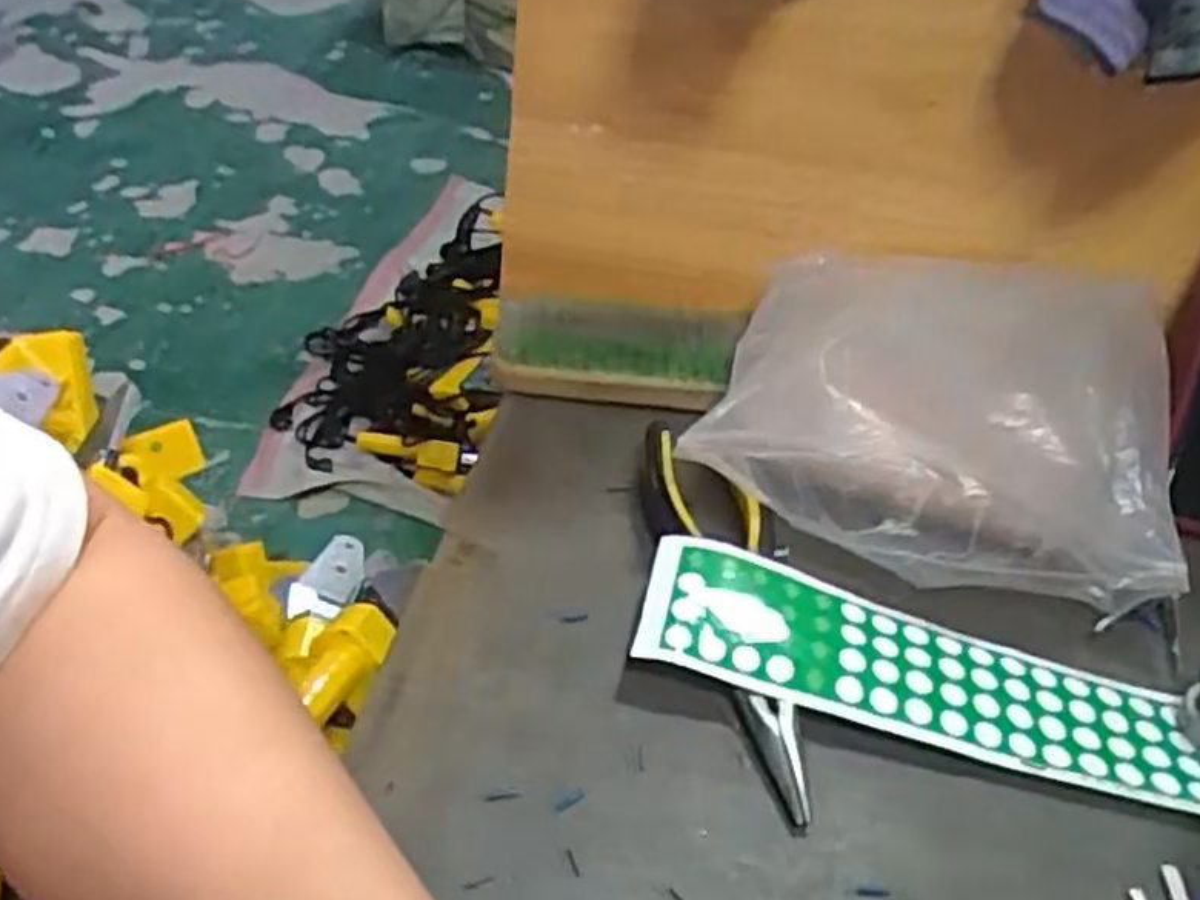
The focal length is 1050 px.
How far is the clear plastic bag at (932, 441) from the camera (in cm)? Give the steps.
Endpoints: (676, 441), (1178, 531)
Physical size: about 22.3 cm
Size in the image = sqrt((1178 - 676)^2 + (531 - 441)^2) = 510 px
Depth = focal length * physical size / size in the image = 1050 * 22.3 / 510 = 45.9 cm
